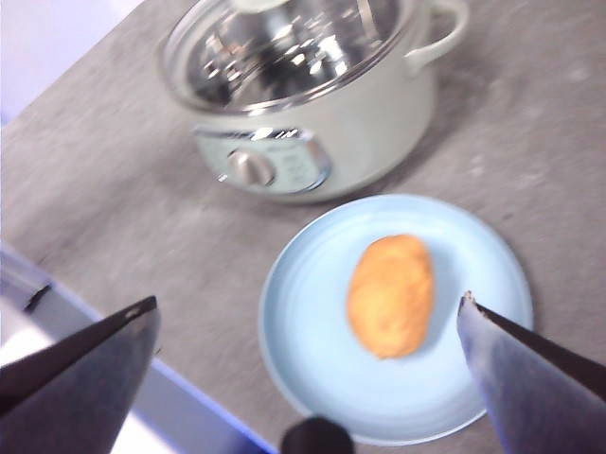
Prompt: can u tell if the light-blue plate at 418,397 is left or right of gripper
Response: To bring the tool in line with the light-blue plate at 418,397, nudge it right.

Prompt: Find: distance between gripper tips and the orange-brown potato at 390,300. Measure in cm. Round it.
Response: The orange-brown potato at 390,300 sits 17 cm from the gripper's fingertips.

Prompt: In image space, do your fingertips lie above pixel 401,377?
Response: Yes.

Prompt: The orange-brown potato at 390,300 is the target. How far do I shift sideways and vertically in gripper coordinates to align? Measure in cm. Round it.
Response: In the gripper's frame, pointing the fingers straight at the orange-brown potato at 390,300 calls for a shift of 5 cm right and 8 cm down.

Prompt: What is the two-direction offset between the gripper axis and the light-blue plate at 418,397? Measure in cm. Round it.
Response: The sideways and vertical offset from the gripper's axis to the light-blue plate at 418,397 is 8 cm right and 15 cm down.

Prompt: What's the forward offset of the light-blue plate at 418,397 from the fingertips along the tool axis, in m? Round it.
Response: Along where the gripper points, the separation between its tips and the light-blue plate at 418,397 is 0.12 m.

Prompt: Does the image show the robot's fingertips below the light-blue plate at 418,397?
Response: No.

